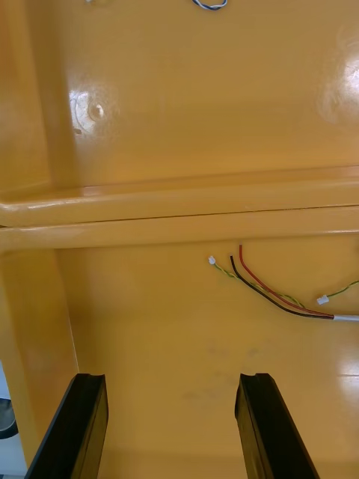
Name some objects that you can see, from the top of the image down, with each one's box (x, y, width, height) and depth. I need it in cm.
- green wire white connector: [208, 256, 7, 9]; 23.8 cm
- green wire white connector: [316, 295, 13, 10]; 23.4 cm

